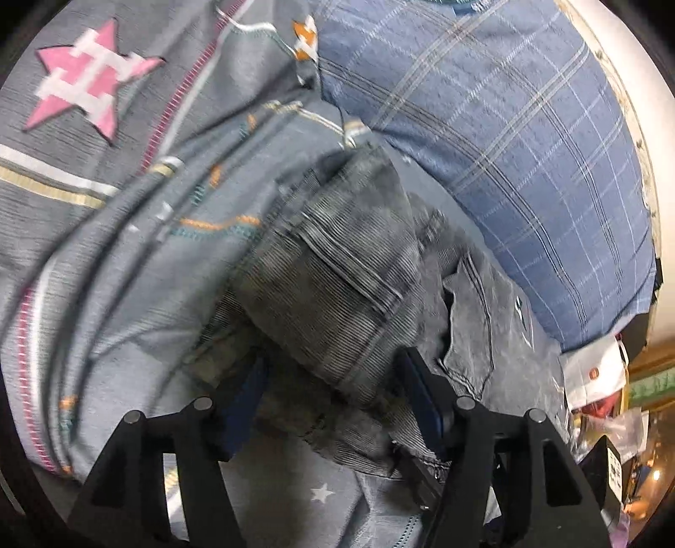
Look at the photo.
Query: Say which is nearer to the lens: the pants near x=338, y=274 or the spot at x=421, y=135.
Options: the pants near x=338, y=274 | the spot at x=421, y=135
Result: the pants near x=338, y=274
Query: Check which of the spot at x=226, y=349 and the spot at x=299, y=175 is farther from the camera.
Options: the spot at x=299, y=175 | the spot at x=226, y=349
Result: the spot at x=299, y=175
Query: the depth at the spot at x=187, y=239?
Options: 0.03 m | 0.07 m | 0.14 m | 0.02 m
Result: 0.14 m
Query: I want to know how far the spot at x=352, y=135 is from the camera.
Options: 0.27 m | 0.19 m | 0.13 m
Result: 0.27 m
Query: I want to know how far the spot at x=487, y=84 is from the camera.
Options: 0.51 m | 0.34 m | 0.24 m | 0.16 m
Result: 0.24 m
